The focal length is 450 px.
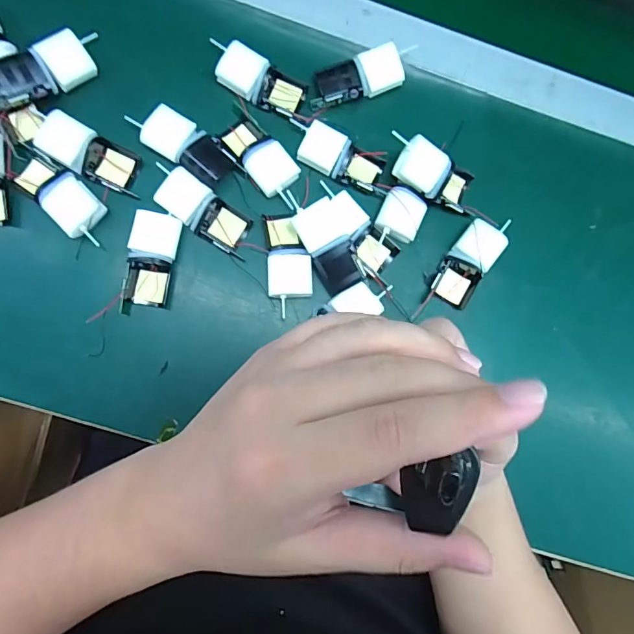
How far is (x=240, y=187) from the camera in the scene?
389mm

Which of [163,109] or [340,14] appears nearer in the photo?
[163,109]

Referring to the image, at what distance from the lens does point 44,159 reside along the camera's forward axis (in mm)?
380

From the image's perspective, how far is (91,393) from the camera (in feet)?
1.21

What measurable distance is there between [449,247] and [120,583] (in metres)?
0.35

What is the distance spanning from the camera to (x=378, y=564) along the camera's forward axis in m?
0.16

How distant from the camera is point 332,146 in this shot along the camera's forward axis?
1.283ft

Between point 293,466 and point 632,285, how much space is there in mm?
430

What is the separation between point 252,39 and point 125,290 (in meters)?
0.25

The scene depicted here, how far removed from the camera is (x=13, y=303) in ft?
1.21

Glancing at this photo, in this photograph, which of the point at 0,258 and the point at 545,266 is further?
the point at 545,266

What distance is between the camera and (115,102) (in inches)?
15.20

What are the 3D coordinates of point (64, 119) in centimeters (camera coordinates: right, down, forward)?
(-20.7, -16.2, 36.6)

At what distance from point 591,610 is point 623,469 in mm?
626

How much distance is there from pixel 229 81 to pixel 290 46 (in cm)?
6.7

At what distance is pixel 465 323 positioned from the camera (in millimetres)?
401

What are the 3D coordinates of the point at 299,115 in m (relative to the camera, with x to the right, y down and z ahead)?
(-0.016, -0.182, 0.404)

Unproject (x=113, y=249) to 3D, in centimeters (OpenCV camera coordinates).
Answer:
(-17.5, -5.7, 38.3)

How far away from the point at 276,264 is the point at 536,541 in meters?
0.34

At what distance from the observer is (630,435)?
41.2 cm
